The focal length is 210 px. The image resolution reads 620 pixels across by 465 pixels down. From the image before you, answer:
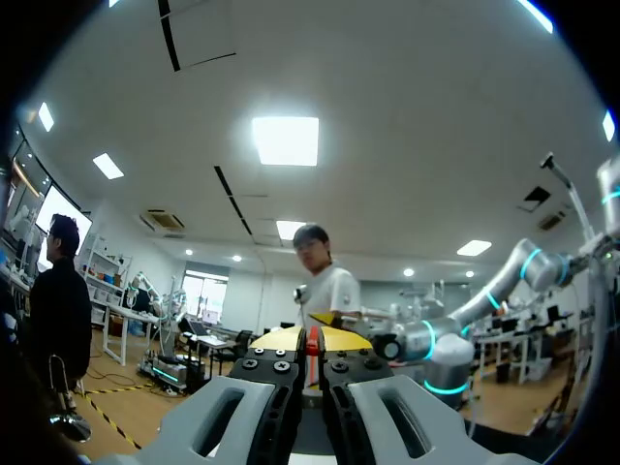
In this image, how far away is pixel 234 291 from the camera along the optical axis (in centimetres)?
484.4

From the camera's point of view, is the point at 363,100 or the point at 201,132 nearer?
the point at 363,100

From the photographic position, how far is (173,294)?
256.6cm

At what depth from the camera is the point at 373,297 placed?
477.4 centimetres

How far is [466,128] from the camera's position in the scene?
4.310 feet

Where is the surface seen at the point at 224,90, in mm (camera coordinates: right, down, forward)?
(-743, -1228, 1243)

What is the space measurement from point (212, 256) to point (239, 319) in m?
1.689

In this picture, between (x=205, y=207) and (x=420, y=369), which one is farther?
(x=205, y=207)

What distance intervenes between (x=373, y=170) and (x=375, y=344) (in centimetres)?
198.7

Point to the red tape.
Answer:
(313, 343)

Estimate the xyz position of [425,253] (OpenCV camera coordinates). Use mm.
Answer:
(2302, 290, 3805)

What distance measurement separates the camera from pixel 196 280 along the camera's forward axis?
4955 mm

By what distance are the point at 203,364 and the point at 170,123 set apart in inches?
117.47

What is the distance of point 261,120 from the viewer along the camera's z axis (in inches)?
59.26

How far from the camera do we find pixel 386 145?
172.9 cm

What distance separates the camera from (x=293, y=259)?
13.918 ft

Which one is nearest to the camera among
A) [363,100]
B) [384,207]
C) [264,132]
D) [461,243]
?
[363,100]

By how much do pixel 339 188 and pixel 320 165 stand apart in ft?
1.402
